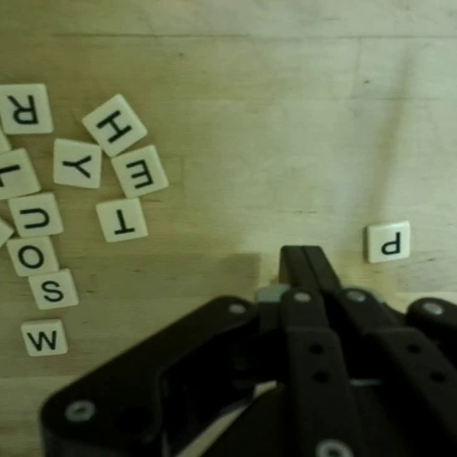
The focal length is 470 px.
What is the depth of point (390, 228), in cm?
21.2
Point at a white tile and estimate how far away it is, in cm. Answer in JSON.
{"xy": [23, 105], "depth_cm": 17.8}
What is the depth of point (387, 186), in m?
0.205
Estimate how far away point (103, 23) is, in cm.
17.1
